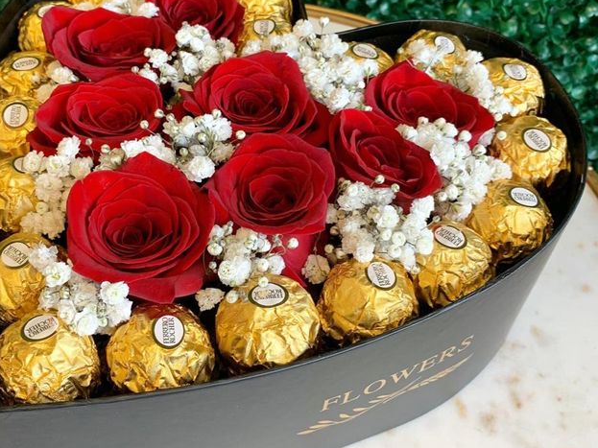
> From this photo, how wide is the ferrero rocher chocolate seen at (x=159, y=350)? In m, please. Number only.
0.03
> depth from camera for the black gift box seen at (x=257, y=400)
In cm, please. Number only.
38
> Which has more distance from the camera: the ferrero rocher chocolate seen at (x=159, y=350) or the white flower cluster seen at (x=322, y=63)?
white flower cluster
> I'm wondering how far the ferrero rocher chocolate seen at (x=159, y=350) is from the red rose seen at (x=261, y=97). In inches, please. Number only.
4
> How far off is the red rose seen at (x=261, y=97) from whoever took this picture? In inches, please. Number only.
16
